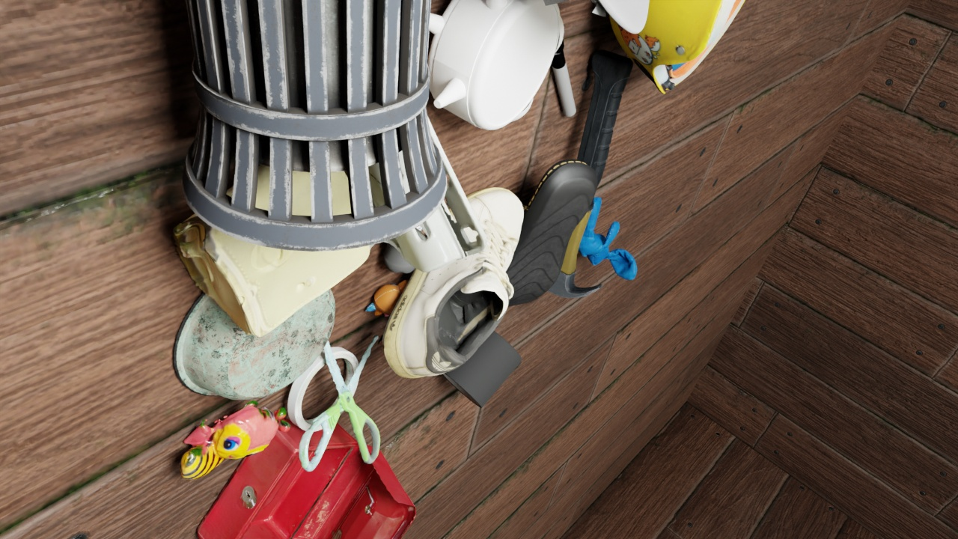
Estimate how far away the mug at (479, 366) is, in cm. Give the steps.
Edge pixels: (461, 393), (509, 344)
Physical size across the line of sight ≈ 9.8 cm
Size in the image = √((509 - 461)² + (393 - 344)²) = 69 px
Focal length ≈ 690 px
Distance from the camera = focal length · physical size / size in the image = 690 · 9.8 / 69 = 98.0 cm
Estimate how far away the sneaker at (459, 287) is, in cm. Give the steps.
Edge pixels: (514, 194), (404, 377)
Physical size across the line of sight ≈ 21.8 cm
Size in the image = √((514 - 404)² + (377 - 194)²) = 214 px
Distance from the camera = focal length · physical size / size in the image = 690 · 21.8 / 214 = 70.3 cm
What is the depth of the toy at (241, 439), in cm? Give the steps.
Edge pixels: (180, 462), (287, 413)
Physical size across the line of sight ≈ 10.9 cm
Size in the image = √((287 - 180)² + (462 - 413)²) = 118 px
Distance from the camera = focal length · physical size / size in the image = 690 · 10.9 / 118 = 63.7 cm
